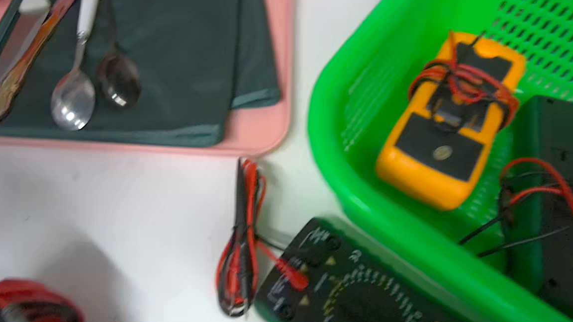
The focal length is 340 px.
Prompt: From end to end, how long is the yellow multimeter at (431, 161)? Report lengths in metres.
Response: The object referred to as the yellow multimeter at (431, 161) is roughly 0.141 m long.

